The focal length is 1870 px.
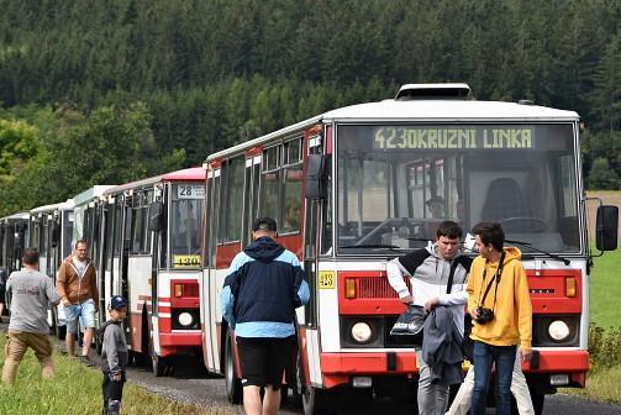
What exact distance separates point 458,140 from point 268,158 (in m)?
3.08

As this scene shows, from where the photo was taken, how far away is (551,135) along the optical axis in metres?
18.4

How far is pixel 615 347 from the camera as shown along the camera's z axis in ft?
88.3

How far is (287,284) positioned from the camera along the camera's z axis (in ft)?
46.9

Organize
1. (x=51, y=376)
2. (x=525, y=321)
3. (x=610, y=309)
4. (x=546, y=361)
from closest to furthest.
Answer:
(x=525, y=321), (x=546, y=361), (x=51, y=376), (x=610, y=309)

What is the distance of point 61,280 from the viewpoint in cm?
2275

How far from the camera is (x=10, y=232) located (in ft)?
188

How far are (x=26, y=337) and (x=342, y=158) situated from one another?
4.57 m

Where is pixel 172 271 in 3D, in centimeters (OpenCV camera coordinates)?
(-209, 96, 2818)

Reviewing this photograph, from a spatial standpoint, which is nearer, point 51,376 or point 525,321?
point 525,321

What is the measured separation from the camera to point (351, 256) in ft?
58.7

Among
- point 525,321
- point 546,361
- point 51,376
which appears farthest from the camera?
point 51,376

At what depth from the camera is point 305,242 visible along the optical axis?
18.4 meters

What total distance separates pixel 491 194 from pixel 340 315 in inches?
75.3

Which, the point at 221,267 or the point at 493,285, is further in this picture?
the point at 221,267

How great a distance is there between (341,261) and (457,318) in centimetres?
218

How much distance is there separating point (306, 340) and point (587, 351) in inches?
112

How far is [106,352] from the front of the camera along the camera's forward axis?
1627 cm

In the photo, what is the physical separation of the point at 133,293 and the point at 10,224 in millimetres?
26770

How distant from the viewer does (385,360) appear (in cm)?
1770

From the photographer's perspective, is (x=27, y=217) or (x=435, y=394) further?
(x=27, y=217)

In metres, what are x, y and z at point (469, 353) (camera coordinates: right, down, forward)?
(1.36, 1.25, 16.02)

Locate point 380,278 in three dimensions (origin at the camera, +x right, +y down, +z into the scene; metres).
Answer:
(0.67, 0.67, 17.77)
